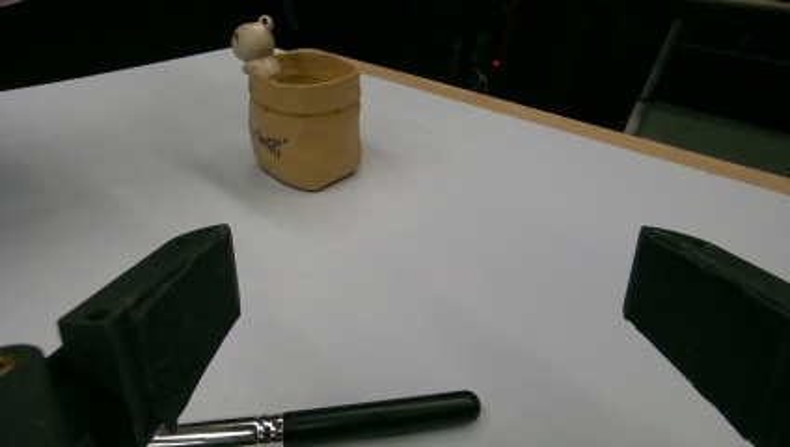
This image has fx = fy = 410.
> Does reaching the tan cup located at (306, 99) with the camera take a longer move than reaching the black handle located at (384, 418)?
yes
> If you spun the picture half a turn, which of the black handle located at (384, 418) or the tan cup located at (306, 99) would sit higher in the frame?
the black handle
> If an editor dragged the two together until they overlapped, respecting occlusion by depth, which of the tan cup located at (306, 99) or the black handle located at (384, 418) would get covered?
the tan cup
